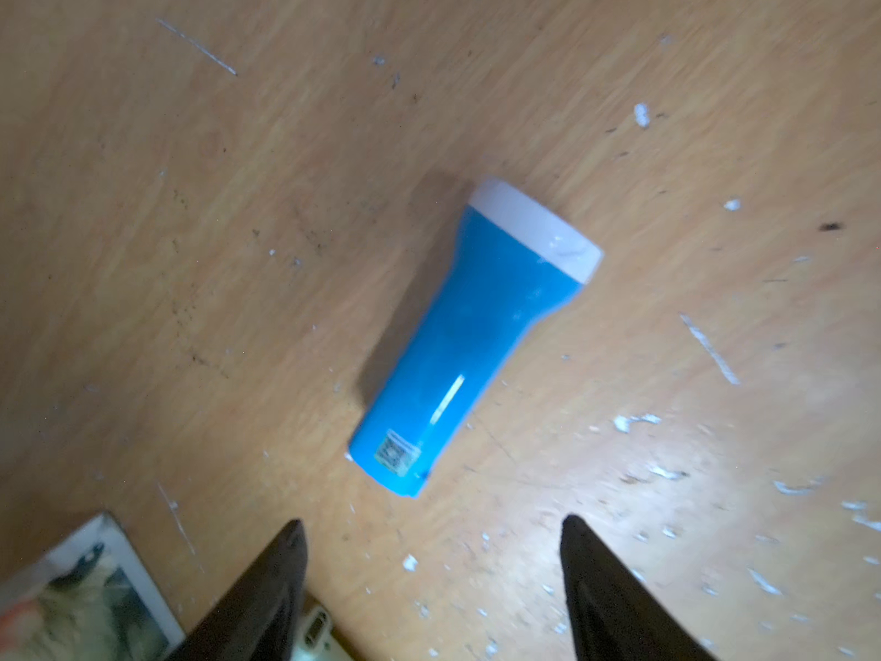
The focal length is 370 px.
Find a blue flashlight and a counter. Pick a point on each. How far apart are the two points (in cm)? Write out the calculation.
Blue flashlight: pixel (467, 343), depth: about 12.7 cm
Counter: pixel (119, 229), depth: about 19.5 cm
Offset across the image: about 18.3 cm
Depth offset = 19.5 - 12.7 = 6.8 cm
Total distance = sqrt(offset across the image^2 + depth offset^2) = sqrt(18.3^2 + 6.8^2) = 19.5 cm
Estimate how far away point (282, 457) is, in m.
0.188
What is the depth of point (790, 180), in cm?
13.0
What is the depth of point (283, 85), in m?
0.167
